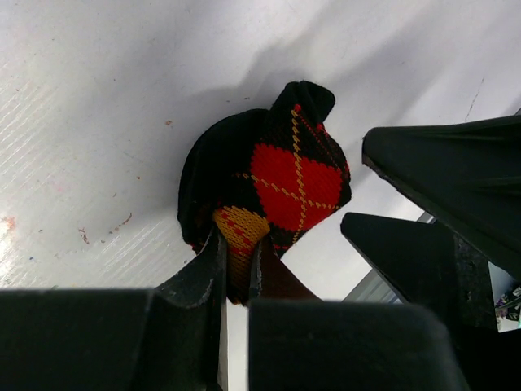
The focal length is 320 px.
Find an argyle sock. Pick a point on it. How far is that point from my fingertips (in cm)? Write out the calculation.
Where the fingertips would meet: at (246, 235), depth: about 14.9 cm
Argyle sock: at (266, 171), depth: about 12.8 cm
Ahead = object depth - fingertip depth = 12.8 - 14.9 = -2.1 cm
Right of the fingertips: about 0.9 cm
Down from the fingertips: about -2.8 cm
Total distance = sqrt(ahead^2 + right^2 + down^2) = sqrt((-2.1)^2 + 0.9^2 + (-2.8)^2) = 3.6 cm
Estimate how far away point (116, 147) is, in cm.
13.2
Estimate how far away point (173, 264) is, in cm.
17.4
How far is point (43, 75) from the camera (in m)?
0.108
